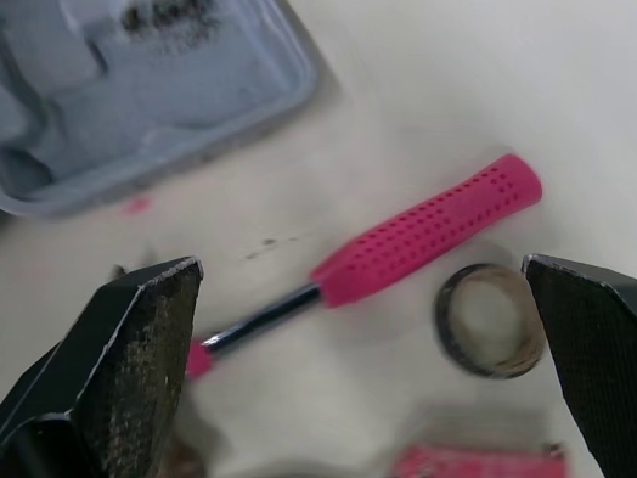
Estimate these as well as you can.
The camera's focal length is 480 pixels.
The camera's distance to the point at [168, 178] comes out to 181 mm.
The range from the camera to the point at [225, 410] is 160 mm.
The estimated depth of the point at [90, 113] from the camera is 185 mm.
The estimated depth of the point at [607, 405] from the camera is 72 mm.
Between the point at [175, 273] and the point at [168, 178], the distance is 102 mm.
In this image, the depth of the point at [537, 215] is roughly 207 mm.
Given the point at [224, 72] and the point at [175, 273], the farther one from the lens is the point at [224, 72].
